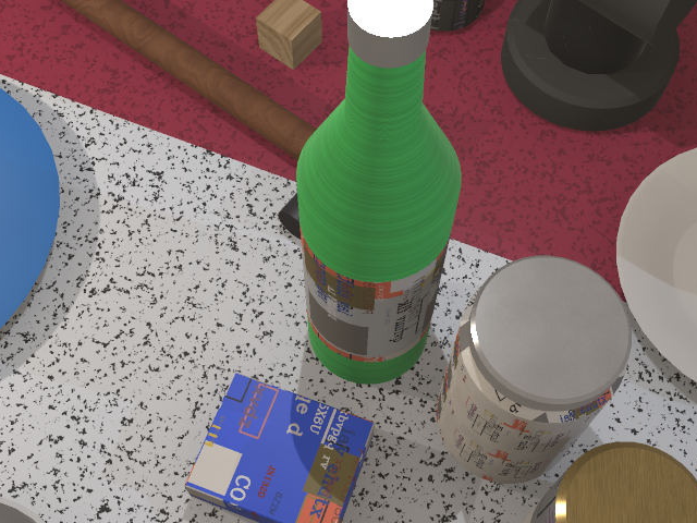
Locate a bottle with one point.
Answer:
[377, 202]

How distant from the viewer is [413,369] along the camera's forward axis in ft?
1.940

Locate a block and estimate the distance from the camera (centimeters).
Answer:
(290, 31), 66.7 centimeters

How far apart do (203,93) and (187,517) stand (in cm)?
29.1

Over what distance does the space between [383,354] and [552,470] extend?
125mm

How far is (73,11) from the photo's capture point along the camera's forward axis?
71.6cm

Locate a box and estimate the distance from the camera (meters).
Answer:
(280, 455), 0.539 meters

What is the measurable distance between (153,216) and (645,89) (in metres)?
0.343

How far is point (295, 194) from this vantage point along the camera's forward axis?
623 mm

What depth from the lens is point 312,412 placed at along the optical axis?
0.551 m

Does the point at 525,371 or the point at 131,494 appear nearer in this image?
the point at 525,371

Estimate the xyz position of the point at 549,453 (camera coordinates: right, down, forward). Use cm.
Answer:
(10.5, 10.1, 50.0)

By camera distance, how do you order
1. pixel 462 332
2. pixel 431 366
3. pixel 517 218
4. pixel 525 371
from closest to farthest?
pixel 525 371 < pixel 462 332 < pixel 431 366 < pixel 517 218

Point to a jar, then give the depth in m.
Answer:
(532,367), 0.435 m

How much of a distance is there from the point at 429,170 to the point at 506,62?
0.982 ft

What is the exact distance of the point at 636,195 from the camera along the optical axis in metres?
0.622

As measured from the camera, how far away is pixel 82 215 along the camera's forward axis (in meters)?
0.638

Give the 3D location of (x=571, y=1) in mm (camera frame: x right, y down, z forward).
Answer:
(142, -166, 609)

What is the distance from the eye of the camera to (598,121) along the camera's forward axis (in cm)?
65.6

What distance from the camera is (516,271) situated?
45.6 cm
